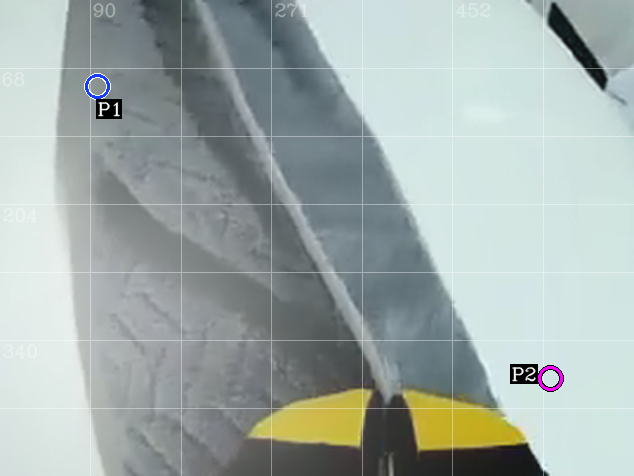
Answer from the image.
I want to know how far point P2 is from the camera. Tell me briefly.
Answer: From where the picture was taken, point P2 is about 0.326 meters away.
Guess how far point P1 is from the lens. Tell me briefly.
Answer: Point P1 lies at roughly 0.257 meters from the camera.
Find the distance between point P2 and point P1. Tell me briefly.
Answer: The real-world distance between point P2 and point P1 is approximately 0.358 meters.
